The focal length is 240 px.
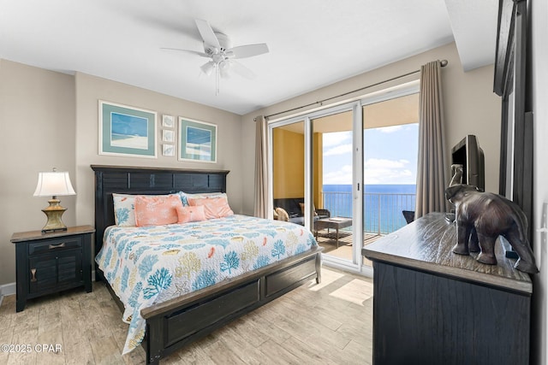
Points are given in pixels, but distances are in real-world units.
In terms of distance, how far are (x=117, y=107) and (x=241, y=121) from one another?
2297mm

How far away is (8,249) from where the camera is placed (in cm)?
281

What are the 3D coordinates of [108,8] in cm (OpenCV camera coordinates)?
(-138, -145, 198)

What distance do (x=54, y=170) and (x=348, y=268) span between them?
398 cm

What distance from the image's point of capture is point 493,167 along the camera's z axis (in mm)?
2260

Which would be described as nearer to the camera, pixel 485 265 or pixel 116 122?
pixel 485 265

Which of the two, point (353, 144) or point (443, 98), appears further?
point (353, 144)

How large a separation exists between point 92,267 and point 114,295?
2.34ft

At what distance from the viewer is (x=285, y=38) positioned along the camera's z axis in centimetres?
242

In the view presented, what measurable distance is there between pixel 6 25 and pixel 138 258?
2486mm

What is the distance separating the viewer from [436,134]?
2.47m

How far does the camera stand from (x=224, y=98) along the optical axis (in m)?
4.11

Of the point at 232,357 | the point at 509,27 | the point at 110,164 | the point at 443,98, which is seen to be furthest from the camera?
the point at 110,164

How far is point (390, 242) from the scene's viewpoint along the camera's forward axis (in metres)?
1.07

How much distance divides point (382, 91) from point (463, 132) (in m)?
1.05

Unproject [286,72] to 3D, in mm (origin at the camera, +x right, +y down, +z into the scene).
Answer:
(165, -1464, 3150)

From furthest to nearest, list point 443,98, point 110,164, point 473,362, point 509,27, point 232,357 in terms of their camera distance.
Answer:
point 110,164 > point 443,98 > point 232,357 > point 509,27 > point 473,362

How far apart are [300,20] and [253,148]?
9.39 ft

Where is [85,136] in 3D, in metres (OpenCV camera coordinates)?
(-2.50, -0.61, 3.15)

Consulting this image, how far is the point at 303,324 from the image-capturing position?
2160mm

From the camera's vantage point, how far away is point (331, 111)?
3.68m

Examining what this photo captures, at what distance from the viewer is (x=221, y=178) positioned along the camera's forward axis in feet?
14.8
